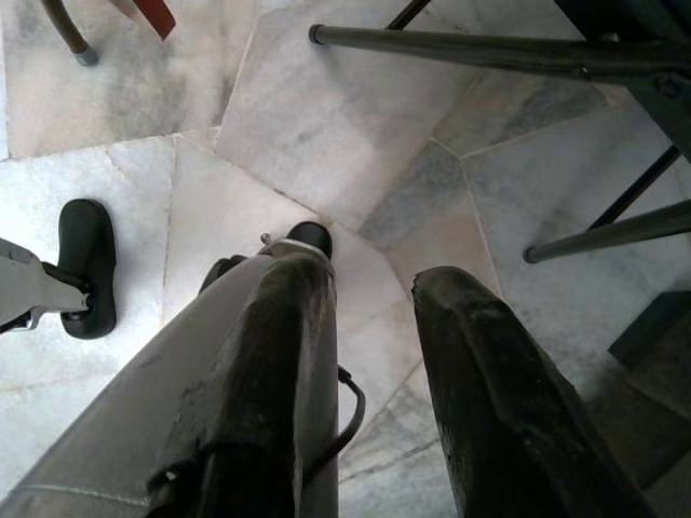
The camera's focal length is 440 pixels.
Let me know the depth of the spot at pixel x=509, y=264.
A) 15.4 centimetres
B) 7.5 centimetres
C) 64.8 centimetres
D) 31.6 centimetres

C)

Estimate how far from the lens the spot at pixel x=129, y=190 is.
A) 18.6 centimetres
B) 62.2 centimetres
C) 34.0 centimetres

B)

i need the depth for the spot at pixel x=520, y=217
A) 105.2 centimetres
B) 64.0 centimetres

B)

The spot at pixel x=129, y=190 from the spot at pixel x=603, y=172, distance?
A) 166.1 centimetres
B) 107.3 centimetres
C) 69.2 centimetres

C)

Any idea how far the spot at pixel x=102, y=250 is from the spot at pixel x=520, y=217?
A) 60.3 centimetres
B) 40.6 centimetres

A)

How far off is the spot at pixel x=102, y=250 from whoever took this picture?
A) 60.5 centimetres
B) 18.3 centimetres
C) 33.3 centimetres

A)

Estimate depth: the spot at pixel x=171, y=187.
A) 102.1 centimetres
B) 37.9 centimetres
C) 62.2 centimetres

C)

Using depth, how far is the spot at pixel x=509, y=264 from the spot at pixel x=368, y=431?
A) 33.4 centimetres
B) 62.6 centimetres

A)

